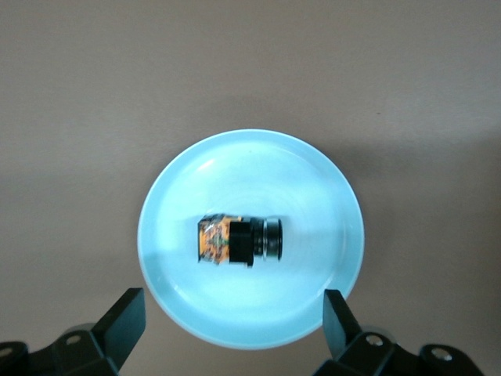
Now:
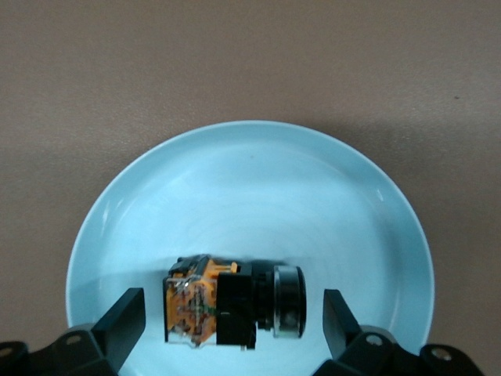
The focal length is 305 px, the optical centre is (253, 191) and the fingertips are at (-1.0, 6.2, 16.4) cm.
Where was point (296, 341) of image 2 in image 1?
[277, 263]
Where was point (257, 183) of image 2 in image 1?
[254, 168]
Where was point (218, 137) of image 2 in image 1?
[230, 139]
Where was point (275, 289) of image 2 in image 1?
[264, 231]
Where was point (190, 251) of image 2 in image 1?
[212, 211]
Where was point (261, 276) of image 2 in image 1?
[256, 224]
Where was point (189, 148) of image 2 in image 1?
[211, 146]
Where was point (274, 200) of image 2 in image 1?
[264, 179]
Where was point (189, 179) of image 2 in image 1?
[211, 166]
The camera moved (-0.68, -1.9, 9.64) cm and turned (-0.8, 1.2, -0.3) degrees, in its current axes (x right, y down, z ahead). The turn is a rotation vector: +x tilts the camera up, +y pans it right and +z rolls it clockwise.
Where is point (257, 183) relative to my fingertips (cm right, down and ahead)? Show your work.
Match in image 1: (254, 168)
Lens distortion: small, but the shift is too small to rely on once the turn is undone
Depth by eye ≈ 15.5 cm
Right of the camera = (x - centre x) * depth / focal length = (257 - 253) * 15.5 / 305 = 0.2 cm
Down from the camera = (y - centre y) * depth / focal length = (183 - 191) * 15.5 / 305 = -0.4 cm
Offset = (right, down, depth) - fingertips = (0.2, -0.4, 15.5) - (-1.0, 6.2, 16.4) = (1.2, -6.6, -0.9) cm
Would closing now pinch that exact spot? no
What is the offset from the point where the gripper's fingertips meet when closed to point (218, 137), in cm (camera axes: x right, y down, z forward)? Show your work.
Match in image 1: (230, 139)
Lens distortion: small
Corrected for the turn = (230, 139) rotated by (0.8, -1.2, 0.3) degrees = (224, 134)
Parallax in x = 224 - 218 = 6 px, too small to triangulate
Depth by eye ≈ 14.6 cm
Right of the camera = (x - centre x) * depth / focal length = (218 - 253) * 14.6 / 305 = -1.7 cm
Down from the camera = (y - centre y) * depth / focal length = (137 - 191) * 14.6 / 305 = -2.6 cm
Offset = (right, down, depth) - fingertips = (-1.7, -2.6, 14.6) - (-1.0, 6.2, 16.4) = (-0.7, -8.8, -1.8) cm
Would closing now pinch that exact spot? no
